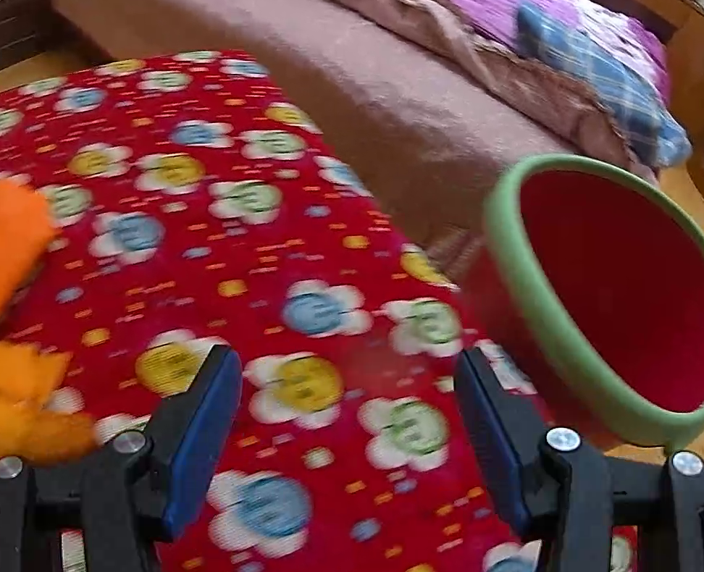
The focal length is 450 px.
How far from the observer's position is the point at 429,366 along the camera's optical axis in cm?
21.2

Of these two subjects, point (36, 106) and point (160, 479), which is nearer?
point (160, 479)

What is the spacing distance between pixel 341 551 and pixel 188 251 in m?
0.163

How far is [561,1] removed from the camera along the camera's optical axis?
1212 mm

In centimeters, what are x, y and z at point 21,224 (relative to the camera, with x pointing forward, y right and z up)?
(17.9, -16.8, 2.6)

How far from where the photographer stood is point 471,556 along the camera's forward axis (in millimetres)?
159

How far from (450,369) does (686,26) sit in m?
2.811

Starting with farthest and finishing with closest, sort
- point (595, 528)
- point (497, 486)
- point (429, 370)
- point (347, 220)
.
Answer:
point (347, 220), point (429, 370), point (497, 486), point (595, 528)

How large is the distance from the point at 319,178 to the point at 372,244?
0.195ft

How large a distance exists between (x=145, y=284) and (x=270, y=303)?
0.212ft

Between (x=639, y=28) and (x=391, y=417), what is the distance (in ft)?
6.673

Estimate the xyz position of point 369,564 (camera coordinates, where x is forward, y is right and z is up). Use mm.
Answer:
(153, 7, -112)

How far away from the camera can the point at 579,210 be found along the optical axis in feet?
1.192

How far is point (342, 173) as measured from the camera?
285mm

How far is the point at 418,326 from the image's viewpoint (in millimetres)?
221

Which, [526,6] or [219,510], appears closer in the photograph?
[219,510]

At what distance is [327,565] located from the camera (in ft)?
0.493

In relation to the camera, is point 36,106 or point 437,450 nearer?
point 437,450

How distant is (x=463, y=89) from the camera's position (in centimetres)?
62.1

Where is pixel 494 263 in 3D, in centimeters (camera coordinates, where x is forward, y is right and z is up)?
(25.2, 8.3, 1.2)

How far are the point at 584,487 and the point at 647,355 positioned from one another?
38.6 centimetres

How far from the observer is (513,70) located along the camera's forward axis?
23.24 inches

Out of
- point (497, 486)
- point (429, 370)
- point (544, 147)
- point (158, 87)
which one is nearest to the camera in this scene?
point (497, 486)
